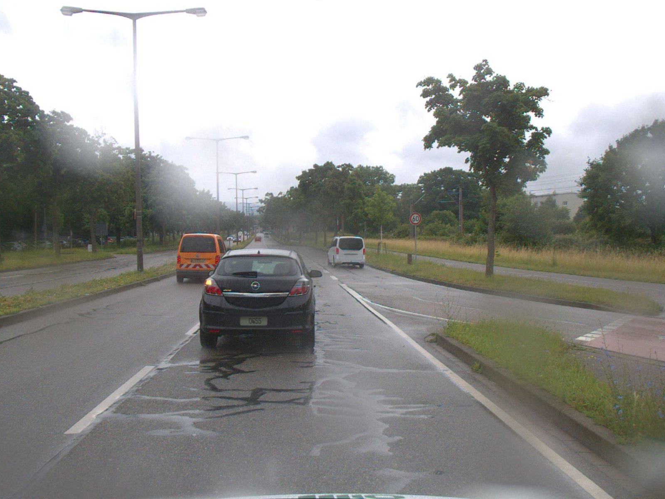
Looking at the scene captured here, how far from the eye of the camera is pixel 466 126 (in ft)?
84.2

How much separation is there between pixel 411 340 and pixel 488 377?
2.91m

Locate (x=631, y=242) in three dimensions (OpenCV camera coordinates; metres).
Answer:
(25.51, -0.60, 57.83)

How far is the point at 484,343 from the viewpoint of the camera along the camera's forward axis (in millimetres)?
9327

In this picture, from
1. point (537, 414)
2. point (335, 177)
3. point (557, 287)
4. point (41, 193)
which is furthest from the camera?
point (335, 177)

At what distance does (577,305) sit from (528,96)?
9.75m

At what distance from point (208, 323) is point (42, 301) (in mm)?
7366

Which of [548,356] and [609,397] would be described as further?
[548,356]

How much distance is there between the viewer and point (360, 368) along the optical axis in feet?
29.1

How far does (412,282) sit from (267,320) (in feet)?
65.6

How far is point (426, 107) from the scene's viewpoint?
90.3 feet

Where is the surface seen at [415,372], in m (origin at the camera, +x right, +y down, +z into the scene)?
(0.99, 1.40, 8.07)

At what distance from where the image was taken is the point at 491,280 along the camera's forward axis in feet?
84.2

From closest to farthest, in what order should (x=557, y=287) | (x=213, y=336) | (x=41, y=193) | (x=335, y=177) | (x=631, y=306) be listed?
1. (x=213, y=336)
2. (x=631, y=306)
3. (x=557, y=287)
4. (x=41, y=193)
5. (x=335, y=177)

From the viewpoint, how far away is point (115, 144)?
213ft

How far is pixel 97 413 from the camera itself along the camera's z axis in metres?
6.04

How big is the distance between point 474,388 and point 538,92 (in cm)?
2016

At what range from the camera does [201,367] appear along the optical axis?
8499 millimetres

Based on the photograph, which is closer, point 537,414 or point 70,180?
point 537,414

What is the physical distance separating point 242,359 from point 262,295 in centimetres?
84

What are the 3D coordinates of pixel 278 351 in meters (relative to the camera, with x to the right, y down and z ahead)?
(-0.73, 1.31, 9.07)

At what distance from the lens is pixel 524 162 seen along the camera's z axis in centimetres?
2517
